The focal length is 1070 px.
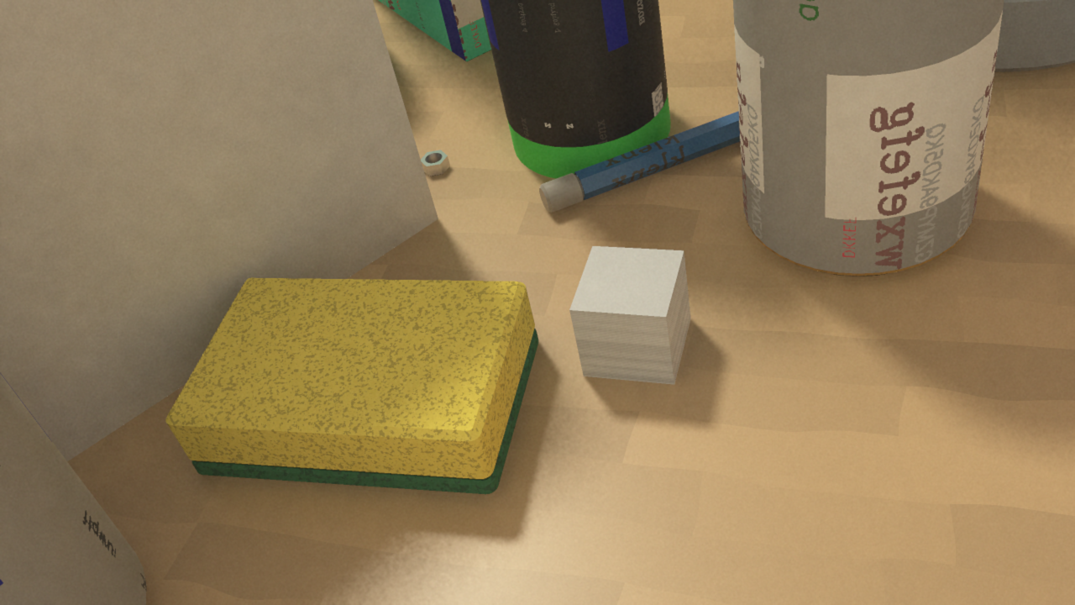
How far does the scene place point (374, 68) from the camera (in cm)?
34.7

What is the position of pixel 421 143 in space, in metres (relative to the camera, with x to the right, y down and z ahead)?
(-0.047, -0.065, 0.434)

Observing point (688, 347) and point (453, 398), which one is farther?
point (688, 347)

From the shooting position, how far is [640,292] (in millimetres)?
306

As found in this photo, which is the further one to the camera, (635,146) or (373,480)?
(635,146)

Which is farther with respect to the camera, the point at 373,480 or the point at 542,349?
the point at 542,349

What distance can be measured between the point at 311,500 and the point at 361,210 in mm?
108

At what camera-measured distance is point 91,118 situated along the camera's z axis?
29.3 cm

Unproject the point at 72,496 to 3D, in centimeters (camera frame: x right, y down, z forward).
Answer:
(-11.3, 4.7, 25.8)

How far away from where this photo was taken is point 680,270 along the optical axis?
313 mm

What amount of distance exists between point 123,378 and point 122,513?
1.74 inches

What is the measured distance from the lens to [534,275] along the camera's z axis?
36.3 cm

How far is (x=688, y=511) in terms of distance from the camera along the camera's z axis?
283 millimetres

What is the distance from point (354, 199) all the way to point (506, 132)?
88mm

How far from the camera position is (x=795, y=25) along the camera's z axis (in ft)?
0.92

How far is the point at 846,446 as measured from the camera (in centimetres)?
28.9
